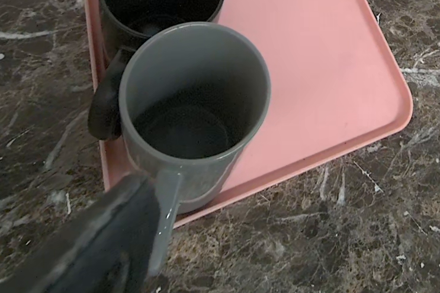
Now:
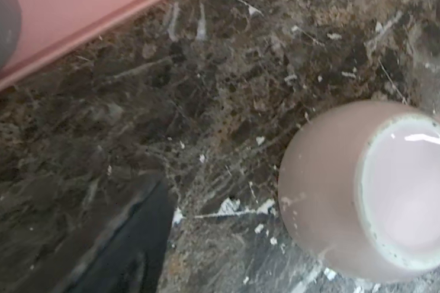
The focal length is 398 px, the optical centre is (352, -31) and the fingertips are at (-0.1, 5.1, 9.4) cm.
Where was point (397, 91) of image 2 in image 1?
out of view
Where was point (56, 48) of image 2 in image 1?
[253, 187]
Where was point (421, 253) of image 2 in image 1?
out of view
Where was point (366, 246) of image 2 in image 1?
out of view
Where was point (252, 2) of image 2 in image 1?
[377, 181]
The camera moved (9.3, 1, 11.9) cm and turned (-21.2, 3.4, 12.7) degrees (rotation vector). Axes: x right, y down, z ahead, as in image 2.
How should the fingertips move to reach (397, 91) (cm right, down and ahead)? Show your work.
In image 1: out of view, so can't triangulate
Depth by eye ≈ 28.3 cm
Right of the camera ≈ 3.2 cm
Down from the camera ≈ 8.1 cm
From the fingertips = (right, down, depth) − fingertips = (3.2, 8.1, 28.3) − (-0.1, 5.1, 9.4) = (3.3, 3.0, 18.9) cm
Between the fingers? no
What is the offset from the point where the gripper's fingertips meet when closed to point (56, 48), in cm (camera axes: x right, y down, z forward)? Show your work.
In image 1: (253, 187)
Lens distortion: small
With the camera's turn undone = (253, 187) rotated by (21.2, -3.4, -12.7) degrees = (271, 40)
Disparity in x = 271 − 56 = 215 px
Pixels from centre = 271 − 352 = -81 px
Depth = (focal length × move right − pixels from centre × move ahead) ÷ disparity = (398 × 9.3 − (-81) × 11.9) ÷ 215 = (3701.4 − (-963.9)) ÷ 215 = 4665.3 ÷ 215 = 21.7 cm
Right of the camera ≈ -16.2 cm
Down from the camera ≈ 4.0 cm
From the fingertips = (right, down, depth) − fingertips = (-16.2, 4.0, 21.7) − (-0.1, 5.1, 9.4) = (-16.1, -1.1, 12.3) cm
Between the fingers? no
